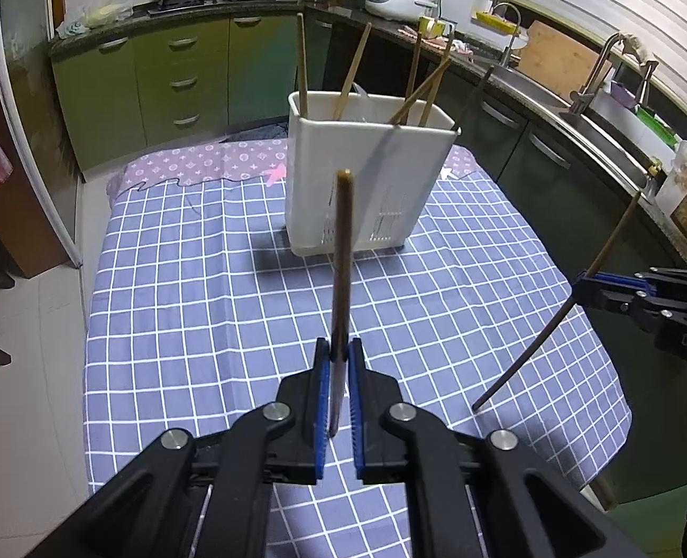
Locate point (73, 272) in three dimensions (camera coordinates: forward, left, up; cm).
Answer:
(101.4, 112.6, 1.7)

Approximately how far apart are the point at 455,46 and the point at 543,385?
1.238 m

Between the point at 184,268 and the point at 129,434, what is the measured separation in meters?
0.175

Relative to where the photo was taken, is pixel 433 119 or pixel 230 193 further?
pixel 230 193

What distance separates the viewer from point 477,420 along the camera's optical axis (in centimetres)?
26.5

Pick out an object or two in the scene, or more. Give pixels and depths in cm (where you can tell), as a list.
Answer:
- counter run green kitchen cabinets (166, 81): 118.3 cm
- lilac patterned cloth (193, 165): 40.6 cm
- brown wooden chopstick (341, 260)
- white plastic utensil holder (367, 186): 27.9 cm

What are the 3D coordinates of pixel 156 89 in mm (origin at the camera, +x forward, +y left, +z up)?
(1184, 905, 916)

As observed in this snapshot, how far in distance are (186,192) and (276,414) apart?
0.377m

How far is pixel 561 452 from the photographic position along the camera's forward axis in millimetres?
250

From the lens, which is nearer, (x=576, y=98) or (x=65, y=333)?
(x=576, y=98)

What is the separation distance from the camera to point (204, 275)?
307mm

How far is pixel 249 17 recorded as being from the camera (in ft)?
3.740

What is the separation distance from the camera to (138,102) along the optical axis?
1179 mm

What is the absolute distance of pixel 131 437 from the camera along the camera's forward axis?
0.201 metres

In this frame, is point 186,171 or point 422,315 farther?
point 186,171

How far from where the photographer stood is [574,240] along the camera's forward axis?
0.727 metres

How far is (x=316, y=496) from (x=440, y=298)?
0.763 ft

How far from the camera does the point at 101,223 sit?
1191mm
